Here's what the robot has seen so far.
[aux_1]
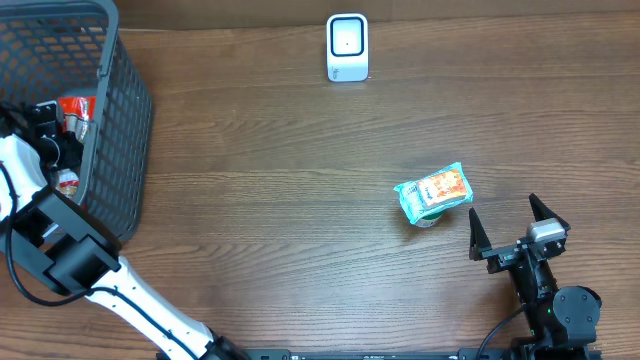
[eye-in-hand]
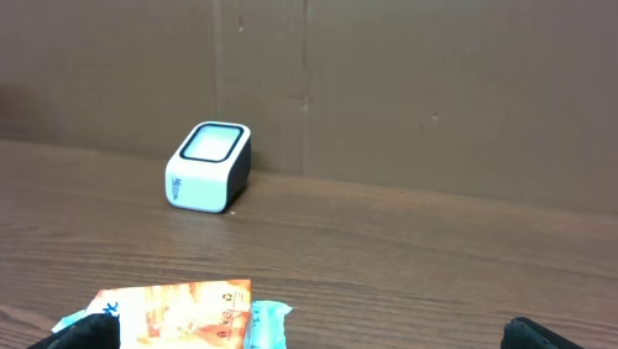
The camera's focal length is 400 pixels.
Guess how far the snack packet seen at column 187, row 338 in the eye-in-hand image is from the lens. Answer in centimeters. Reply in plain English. Looking through the camera, the snack packet seen at column 187, row 338 in the eye-in-hand image is about 16.1cm away.
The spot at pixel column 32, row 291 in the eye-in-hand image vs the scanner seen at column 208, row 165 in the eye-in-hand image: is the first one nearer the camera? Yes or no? Yes.
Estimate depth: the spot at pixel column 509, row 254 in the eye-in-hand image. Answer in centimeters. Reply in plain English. The camera depth at the spot at pixel column 509, row 254 in the eye-in-hand image is 46.1cm.
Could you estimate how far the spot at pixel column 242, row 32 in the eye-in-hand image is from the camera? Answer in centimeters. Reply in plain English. In camera coordinates, the spot at pixel column 242, row 32 in the eye-in-hand image has a depth of 60.1cm.
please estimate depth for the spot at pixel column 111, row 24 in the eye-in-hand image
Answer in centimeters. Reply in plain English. The camera is separated from the spot at pixel column 111, row 24 in the eye-in-hand image by 65.4cm.
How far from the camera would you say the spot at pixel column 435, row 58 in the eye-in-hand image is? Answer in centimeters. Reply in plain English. The camera sees the spot at pixel column 435, row 58 in the eye-in-hand image at a depth of 54.6cm.
